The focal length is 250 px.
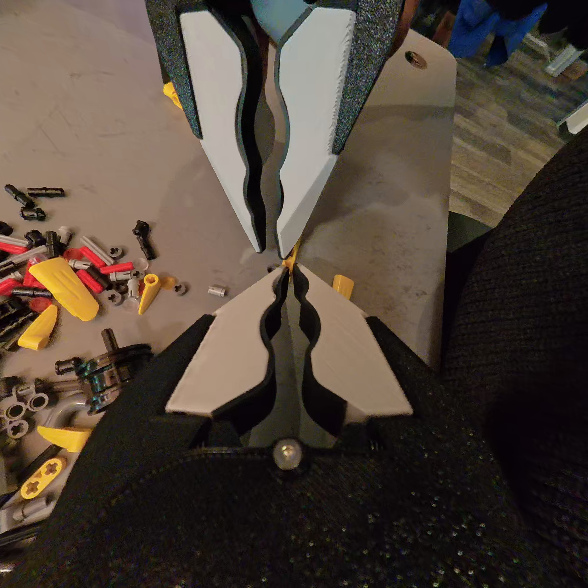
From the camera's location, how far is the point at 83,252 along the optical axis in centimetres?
14.2

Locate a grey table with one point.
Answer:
[382, 204]

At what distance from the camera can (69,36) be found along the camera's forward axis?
19.7cm

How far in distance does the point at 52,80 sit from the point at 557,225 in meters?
0.338

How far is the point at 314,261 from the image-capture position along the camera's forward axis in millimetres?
187

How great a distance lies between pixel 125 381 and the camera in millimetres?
107

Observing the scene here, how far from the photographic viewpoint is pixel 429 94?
1.040 ft

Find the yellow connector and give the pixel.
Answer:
(343, 285)

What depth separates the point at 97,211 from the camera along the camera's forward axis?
15.6cm

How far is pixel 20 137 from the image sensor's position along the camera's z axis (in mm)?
159

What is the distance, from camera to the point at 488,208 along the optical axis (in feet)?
4.941

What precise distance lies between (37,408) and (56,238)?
87mm

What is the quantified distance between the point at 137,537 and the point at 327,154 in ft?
0.407

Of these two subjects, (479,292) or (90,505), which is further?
(479,292)

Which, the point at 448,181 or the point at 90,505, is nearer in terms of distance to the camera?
the point at 90,505

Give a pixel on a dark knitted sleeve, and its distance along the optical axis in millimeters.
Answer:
[529,285], 141 millimeters

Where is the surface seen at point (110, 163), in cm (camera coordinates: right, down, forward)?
(-12.4, -8.8, 17.0)

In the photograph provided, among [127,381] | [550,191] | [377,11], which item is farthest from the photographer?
[550,191]

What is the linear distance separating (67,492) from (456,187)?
187.8 cm

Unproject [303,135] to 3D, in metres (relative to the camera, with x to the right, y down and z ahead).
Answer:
(0.004, -0.065, 0.104)
